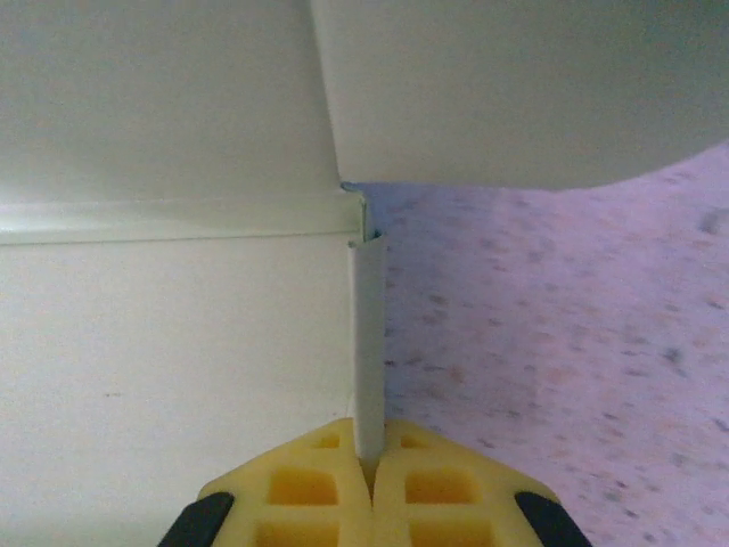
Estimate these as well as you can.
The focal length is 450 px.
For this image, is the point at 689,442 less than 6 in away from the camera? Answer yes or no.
yes

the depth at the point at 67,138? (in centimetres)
The depth is 9.6 cm.

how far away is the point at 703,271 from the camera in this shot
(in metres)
Looks like 0.101 m.

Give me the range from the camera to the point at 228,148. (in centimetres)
9.6 cm from the camera.

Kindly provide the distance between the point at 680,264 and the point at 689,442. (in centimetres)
Around 4.4 cm, point to point.

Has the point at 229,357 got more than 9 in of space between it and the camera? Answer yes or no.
no

